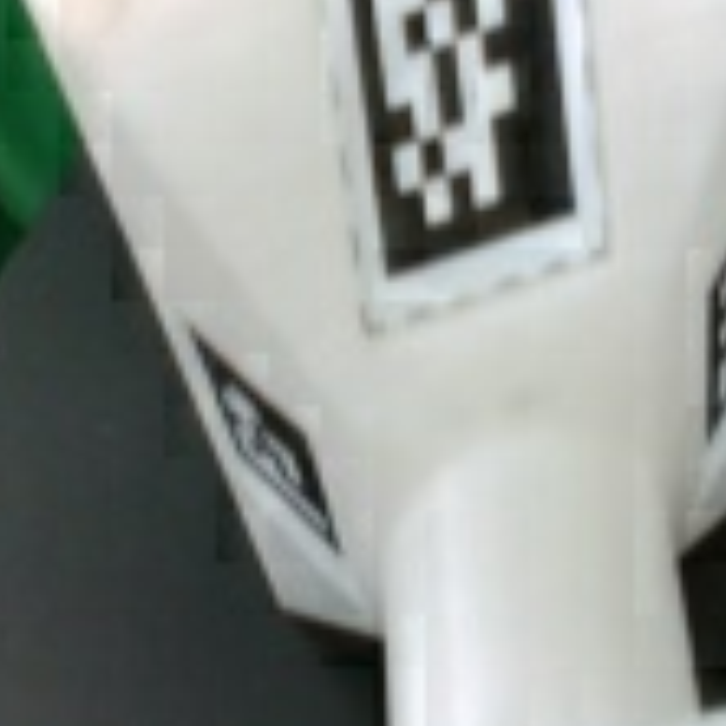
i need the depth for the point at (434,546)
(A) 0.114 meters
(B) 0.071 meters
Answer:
(A) 0.114 meters
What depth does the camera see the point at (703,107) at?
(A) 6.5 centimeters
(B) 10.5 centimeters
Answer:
(B) 10.5 centimeters
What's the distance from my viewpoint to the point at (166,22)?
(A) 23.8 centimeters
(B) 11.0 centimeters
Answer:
(B) 11.0 centimeters
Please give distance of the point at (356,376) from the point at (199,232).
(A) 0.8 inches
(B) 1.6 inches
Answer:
(A) 0.8 inches
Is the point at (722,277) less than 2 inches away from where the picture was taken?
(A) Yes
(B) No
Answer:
(B) No
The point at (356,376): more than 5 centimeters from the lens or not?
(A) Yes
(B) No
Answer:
(A) Yes
